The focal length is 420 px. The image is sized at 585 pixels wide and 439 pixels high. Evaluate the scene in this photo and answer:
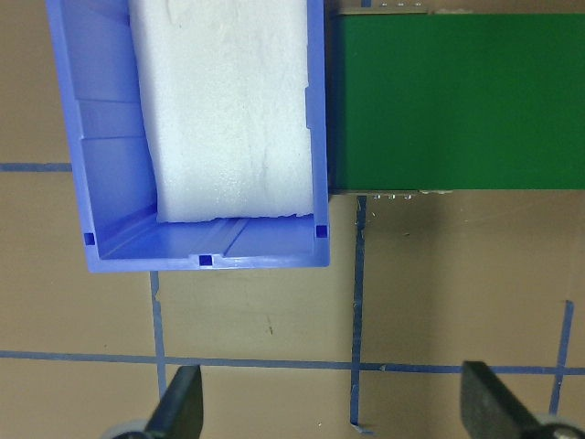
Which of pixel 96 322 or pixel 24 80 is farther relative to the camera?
pixel 96 322

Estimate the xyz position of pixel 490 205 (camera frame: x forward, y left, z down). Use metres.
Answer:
(0.456, -0.210, -0.017)

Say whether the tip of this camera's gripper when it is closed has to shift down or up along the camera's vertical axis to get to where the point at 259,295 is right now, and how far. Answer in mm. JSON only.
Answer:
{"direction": "down", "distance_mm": 30}

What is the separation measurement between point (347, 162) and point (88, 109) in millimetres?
221

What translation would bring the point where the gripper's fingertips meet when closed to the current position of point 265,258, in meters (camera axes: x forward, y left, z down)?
(0.180, 0.036, -0.028)

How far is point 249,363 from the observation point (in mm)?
515

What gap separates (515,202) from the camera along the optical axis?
454mm

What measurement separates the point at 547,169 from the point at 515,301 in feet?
0.567

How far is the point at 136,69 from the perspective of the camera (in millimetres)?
419

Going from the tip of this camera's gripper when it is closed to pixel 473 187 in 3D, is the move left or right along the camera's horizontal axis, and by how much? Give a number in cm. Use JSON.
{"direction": "right", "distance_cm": 14.9}

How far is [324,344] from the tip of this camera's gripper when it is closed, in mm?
355

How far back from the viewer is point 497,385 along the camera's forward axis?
0.412 ft

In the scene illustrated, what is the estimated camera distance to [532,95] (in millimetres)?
368

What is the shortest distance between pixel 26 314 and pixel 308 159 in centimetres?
39.5

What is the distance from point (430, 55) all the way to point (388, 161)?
96mm

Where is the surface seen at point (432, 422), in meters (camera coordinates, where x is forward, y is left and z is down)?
(0.520, -0.169, 0.248)

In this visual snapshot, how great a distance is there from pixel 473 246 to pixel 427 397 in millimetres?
194

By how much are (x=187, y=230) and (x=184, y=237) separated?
2.0cm

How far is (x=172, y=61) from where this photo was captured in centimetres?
41.0

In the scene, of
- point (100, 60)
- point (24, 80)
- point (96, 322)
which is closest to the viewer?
point (100, 60)

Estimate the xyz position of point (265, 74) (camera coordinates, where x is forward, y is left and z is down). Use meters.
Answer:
(0.407, 0.028, -0.141)

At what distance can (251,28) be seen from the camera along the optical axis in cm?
39.9

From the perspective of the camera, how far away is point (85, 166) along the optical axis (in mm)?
333

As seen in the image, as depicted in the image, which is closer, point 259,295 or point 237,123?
point 237,123

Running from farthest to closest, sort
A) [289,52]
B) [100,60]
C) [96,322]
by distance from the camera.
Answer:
[96,322], [289,52], [100,60]

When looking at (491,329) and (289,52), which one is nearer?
(289,52)

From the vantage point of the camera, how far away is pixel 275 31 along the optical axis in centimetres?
39.8
